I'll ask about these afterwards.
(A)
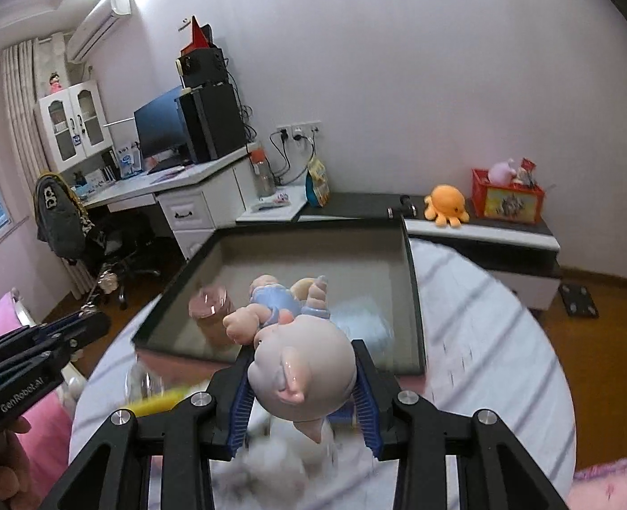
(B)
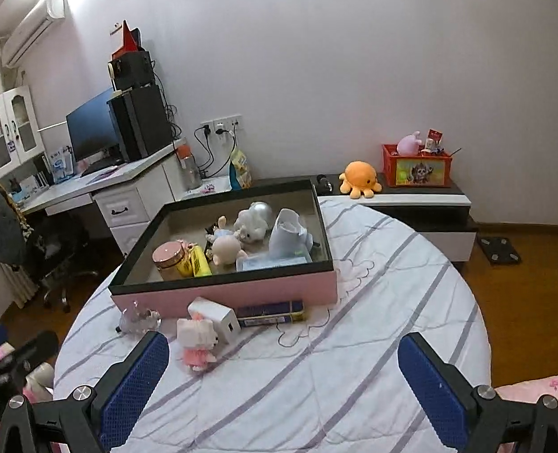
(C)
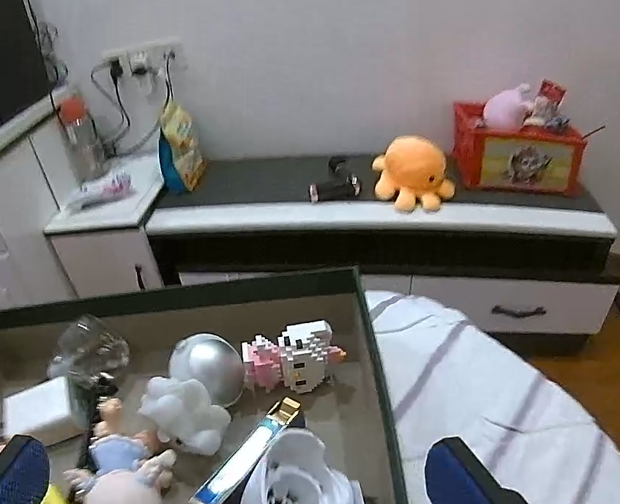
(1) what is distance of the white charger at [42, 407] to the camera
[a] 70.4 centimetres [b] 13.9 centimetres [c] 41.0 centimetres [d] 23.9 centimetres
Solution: [d] 23.9 centimetres
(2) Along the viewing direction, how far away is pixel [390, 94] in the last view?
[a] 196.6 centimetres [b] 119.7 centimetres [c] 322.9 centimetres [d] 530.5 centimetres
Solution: [b] 119.7 centimetres
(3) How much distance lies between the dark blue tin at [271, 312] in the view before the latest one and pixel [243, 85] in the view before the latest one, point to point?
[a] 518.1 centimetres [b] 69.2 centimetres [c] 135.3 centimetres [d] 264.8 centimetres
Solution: [c] 135.3 centimetres
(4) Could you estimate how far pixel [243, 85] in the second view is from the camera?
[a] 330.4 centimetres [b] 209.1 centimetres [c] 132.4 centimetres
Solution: [c] 132.4 centimetres
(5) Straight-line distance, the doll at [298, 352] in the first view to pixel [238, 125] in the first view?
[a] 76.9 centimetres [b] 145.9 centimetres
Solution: [b] 145.9 centimetres
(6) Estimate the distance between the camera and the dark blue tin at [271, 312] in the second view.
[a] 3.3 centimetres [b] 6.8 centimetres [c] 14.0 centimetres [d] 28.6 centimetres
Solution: [d] 28.6 centimetres
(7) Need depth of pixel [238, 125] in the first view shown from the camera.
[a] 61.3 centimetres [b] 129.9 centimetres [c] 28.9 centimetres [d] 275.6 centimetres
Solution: [b] 129.9 centimetres
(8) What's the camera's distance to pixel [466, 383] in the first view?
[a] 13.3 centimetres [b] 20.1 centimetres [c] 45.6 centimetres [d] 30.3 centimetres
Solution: [b] 20.1 centimetres
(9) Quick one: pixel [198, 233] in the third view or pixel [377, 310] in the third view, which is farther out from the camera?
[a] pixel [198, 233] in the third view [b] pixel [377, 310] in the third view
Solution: [a] pixel [198, 233] in the third view
